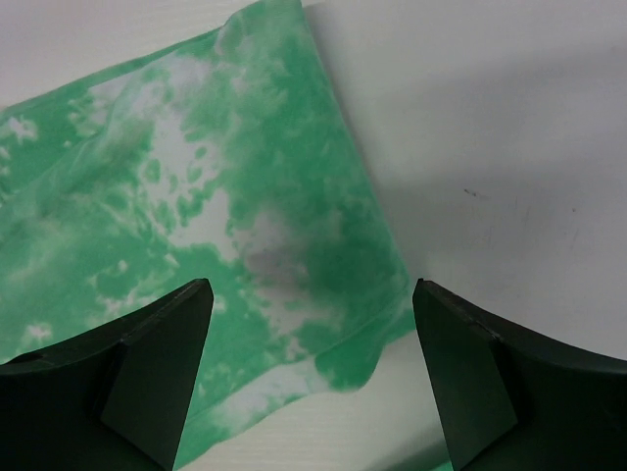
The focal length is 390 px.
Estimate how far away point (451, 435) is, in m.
0.108
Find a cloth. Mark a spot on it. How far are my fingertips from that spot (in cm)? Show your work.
Where the fingertips would meet: at (310, 288), depth ≈ 14.9 cm
Cloth: at (199, 159), depth ≈ 18.9 cm
Ahead = object depth − fingertip depth = 18.9 − 14.9 = 4.0 cm
Right of the fingertips ≈ -5.4 cm
Down from the fingertips ≈ -5.7 cm
Total distance = √(ahead² + right² + down²) = √(4.0² + (-5.4)² + (-5.7)²) = 8.8 cm
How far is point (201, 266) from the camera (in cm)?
20.3
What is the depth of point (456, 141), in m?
0.173
